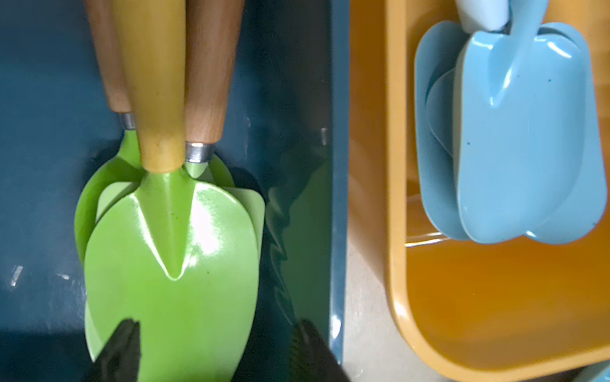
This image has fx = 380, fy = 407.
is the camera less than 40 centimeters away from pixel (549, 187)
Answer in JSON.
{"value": true}

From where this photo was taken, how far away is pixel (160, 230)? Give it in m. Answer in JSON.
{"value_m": 0.142}

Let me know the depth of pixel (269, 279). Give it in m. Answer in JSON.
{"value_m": 0.177}

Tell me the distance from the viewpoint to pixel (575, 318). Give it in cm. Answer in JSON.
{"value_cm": 18.9}

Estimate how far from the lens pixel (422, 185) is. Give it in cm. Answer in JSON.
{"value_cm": 18.9}

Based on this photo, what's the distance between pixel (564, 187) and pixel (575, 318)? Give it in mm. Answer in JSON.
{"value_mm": 50}

